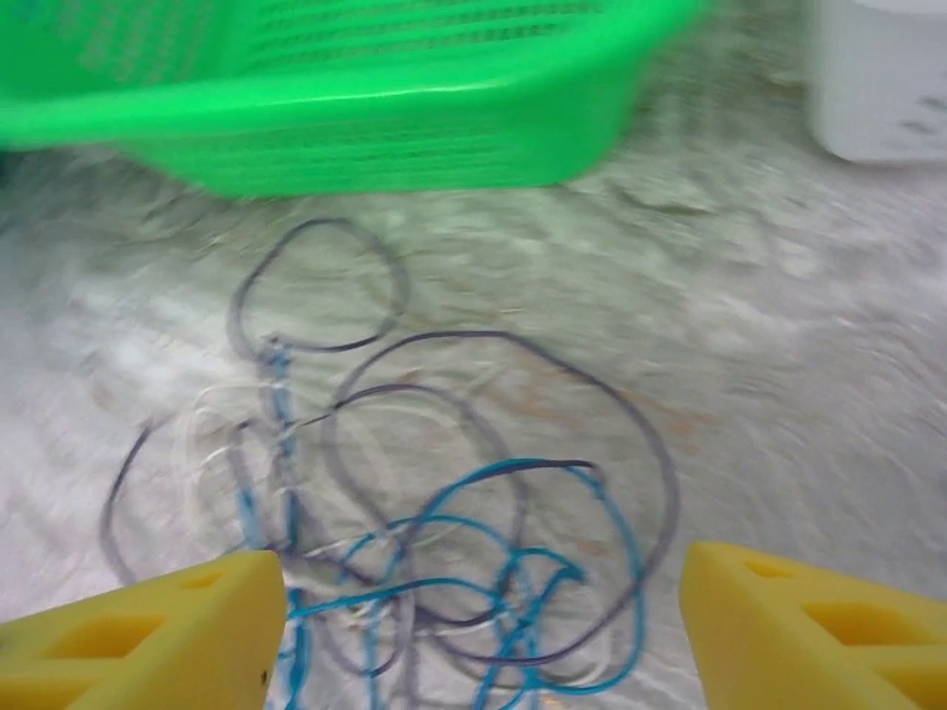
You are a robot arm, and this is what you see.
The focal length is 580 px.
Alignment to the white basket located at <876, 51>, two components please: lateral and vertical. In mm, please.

Correction is 88mm to the right and 79mm up.

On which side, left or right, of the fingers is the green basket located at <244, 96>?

Looks like left.

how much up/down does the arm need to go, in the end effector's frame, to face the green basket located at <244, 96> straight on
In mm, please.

Shift 69mm up to line up.

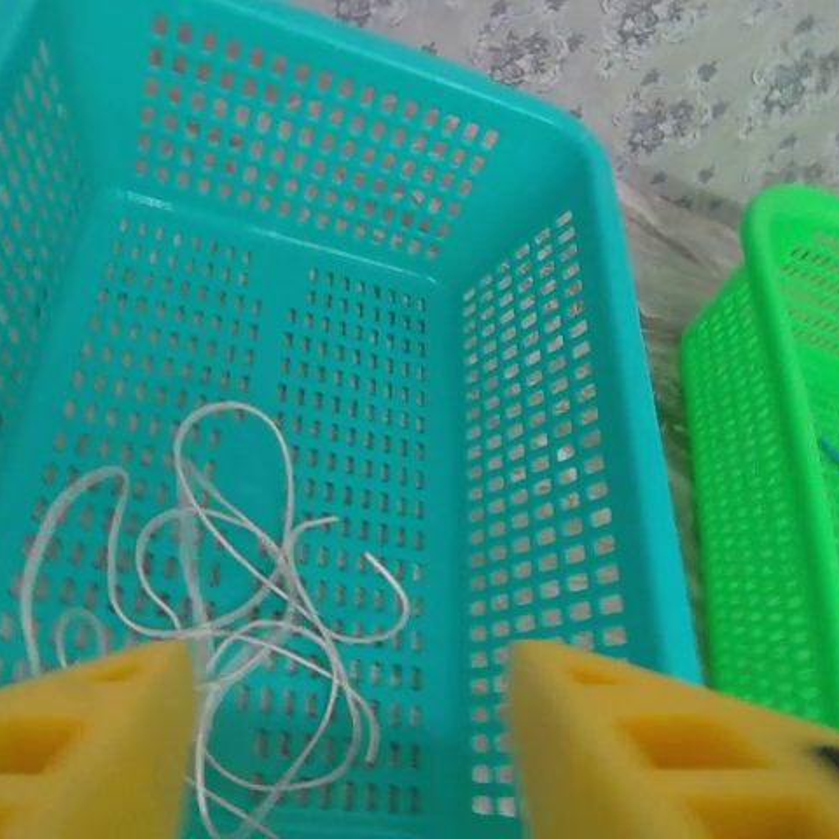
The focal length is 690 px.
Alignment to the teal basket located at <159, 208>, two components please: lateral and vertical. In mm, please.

Correction is 98mm to the left and 18mm up.

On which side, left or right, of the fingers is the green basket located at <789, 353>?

Looks like right.

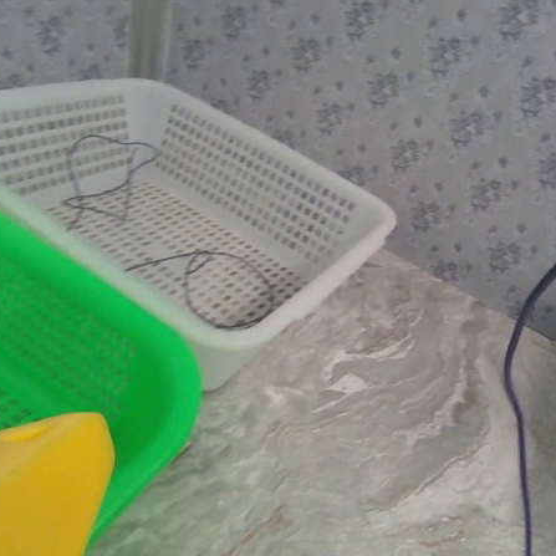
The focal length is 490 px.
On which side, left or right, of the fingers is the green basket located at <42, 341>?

Looks like left.

